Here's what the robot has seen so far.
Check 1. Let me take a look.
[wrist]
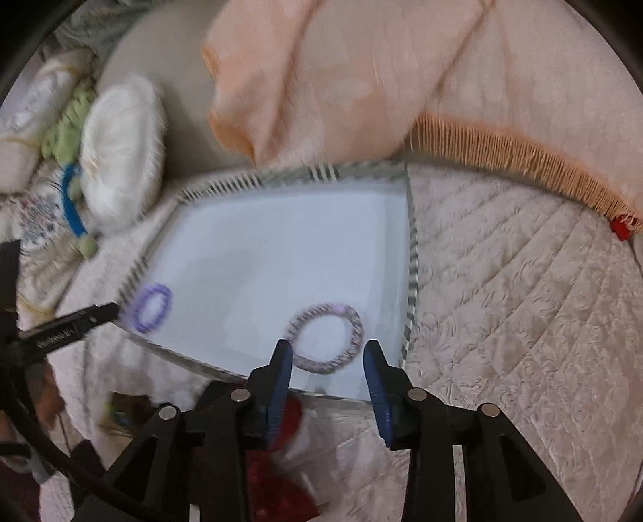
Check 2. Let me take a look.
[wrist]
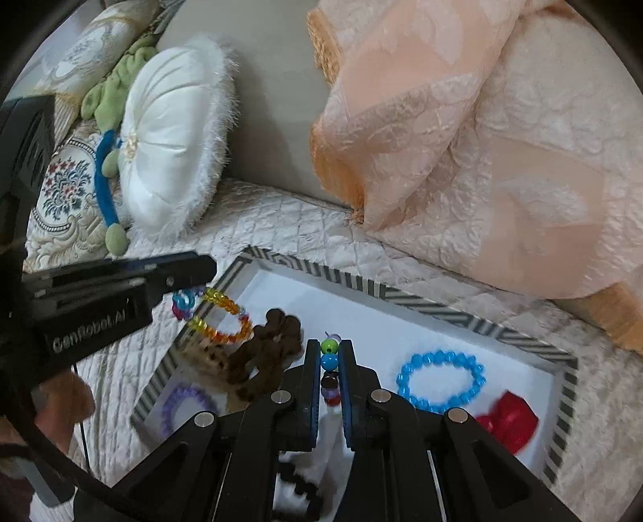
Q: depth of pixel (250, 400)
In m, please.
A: 0.165
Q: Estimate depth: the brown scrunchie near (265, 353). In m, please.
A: 0.187
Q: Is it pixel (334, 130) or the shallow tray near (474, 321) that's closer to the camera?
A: shallow tray near (474, 321)
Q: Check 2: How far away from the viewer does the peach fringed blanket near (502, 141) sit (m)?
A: 0.127
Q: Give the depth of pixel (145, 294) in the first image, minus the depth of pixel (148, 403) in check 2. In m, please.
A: 0.096
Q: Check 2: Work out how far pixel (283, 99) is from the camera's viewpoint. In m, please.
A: 0.261
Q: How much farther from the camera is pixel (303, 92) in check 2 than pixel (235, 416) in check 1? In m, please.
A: 0.173
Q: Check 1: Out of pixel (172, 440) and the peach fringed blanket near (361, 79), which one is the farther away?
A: peach fringed blanket near (361, 79)
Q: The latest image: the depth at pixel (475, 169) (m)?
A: 0.161
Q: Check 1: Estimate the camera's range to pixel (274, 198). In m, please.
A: 0.305
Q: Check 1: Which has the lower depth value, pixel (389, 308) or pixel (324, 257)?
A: pixel (389, 308)
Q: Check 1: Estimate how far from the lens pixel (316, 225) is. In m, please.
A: 0.260
